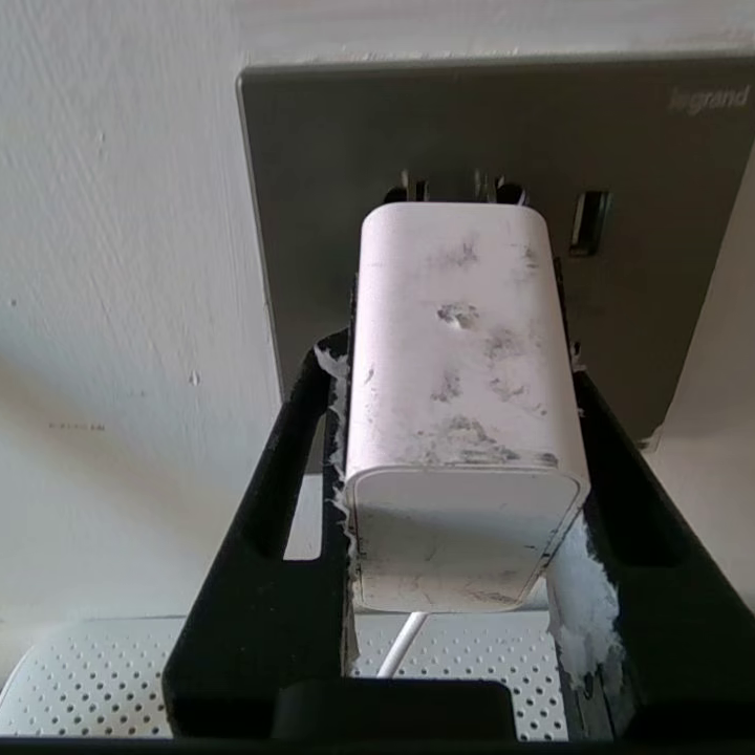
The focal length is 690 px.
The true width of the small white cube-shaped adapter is 2.9 cm.
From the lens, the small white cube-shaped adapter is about 8.5 cm away.
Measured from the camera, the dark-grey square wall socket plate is 11.3 cm away.
